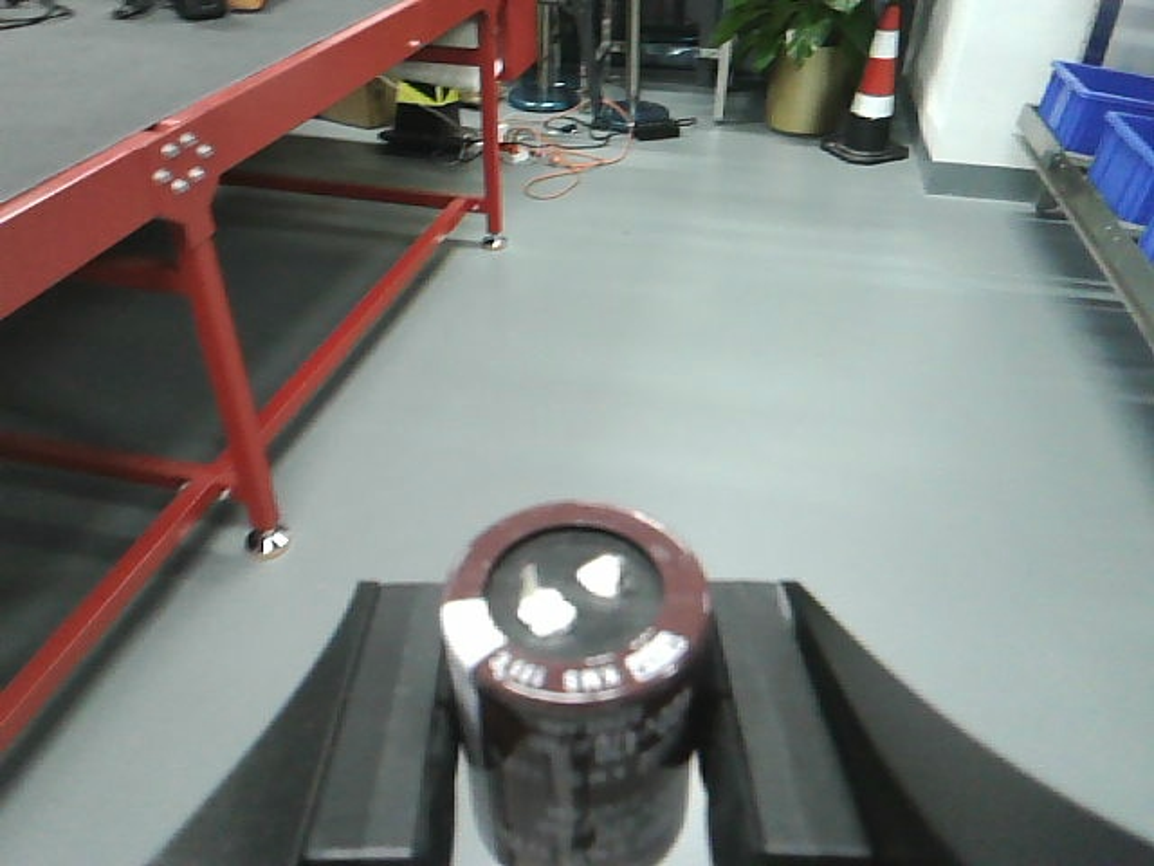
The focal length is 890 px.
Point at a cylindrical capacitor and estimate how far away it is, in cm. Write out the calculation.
Position in the image: (574, 612)
Endpoints: (455, 684), (695, 684)
Apparent span = 695 - 455 = 240 px
Physical span ≈ 2.6 cm
Distance = focal length * physical span / apparent span = 890 * 2.6 / 240 = 9.6 cm
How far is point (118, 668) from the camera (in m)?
1.402
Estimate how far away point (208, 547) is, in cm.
161.7
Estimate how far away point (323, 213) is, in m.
2.815
